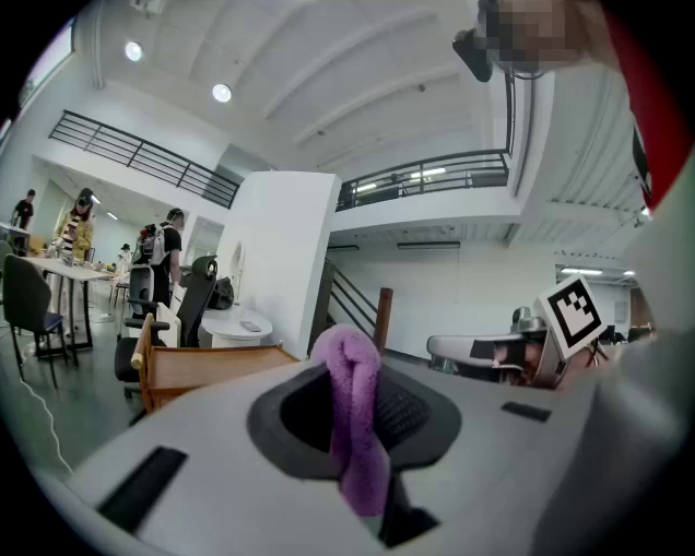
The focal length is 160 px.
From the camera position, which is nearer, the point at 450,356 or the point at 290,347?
the point at 450,356

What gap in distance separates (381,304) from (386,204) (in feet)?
5.235

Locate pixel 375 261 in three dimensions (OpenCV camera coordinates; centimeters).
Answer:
(67.0, -39.5, 390.9)

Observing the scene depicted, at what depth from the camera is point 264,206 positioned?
6.475ft

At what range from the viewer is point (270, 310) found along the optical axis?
1321 mm

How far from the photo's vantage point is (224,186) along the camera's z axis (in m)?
3.382

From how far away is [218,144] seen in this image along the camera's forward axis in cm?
310.0

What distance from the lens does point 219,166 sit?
3437 mm

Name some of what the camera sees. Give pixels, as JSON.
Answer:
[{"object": "cloth", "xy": [354, 413]}]

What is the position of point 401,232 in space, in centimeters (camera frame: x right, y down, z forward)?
(108.3, -92.2, 314.5)

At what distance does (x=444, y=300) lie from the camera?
2.898m

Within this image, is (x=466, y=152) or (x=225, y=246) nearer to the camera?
(x=466, y=152)

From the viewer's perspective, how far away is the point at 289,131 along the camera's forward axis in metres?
4.028

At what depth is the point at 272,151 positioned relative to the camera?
417.6 cm

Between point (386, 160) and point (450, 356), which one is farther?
point (386, 160)

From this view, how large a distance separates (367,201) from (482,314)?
9.941 ft

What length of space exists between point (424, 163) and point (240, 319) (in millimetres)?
3352

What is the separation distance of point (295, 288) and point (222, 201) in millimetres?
4276
